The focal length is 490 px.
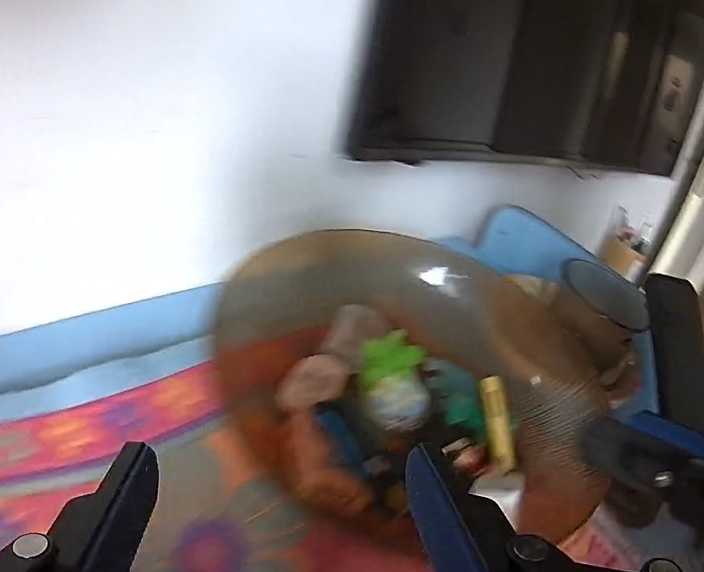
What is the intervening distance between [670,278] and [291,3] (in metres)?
0.346

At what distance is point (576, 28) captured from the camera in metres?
0.361

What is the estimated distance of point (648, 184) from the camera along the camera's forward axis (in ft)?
3.742

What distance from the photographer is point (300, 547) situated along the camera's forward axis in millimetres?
231

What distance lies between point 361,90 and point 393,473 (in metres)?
0.219

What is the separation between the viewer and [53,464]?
221 mm

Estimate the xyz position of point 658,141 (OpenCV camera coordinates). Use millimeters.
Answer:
(525, -249, 680)

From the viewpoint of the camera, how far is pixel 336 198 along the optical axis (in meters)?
0.447

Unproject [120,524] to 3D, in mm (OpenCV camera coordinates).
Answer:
(-43, 45, 76)

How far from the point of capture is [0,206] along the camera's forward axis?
0.250m

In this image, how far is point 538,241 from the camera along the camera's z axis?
21.44 inches

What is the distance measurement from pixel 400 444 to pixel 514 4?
0.314m

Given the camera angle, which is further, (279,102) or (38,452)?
(279,102)

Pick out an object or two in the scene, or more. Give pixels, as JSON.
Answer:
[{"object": "wide brown glass bowl", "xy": [543, 397]}]

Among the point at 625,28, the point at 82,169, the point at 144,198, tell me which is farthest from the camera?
the point at 625,28

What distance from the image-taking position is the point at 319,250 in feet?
1.178

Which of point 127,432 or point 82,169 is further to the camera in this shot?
point 82,169

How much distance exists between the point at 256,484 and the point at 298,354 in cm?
11.2
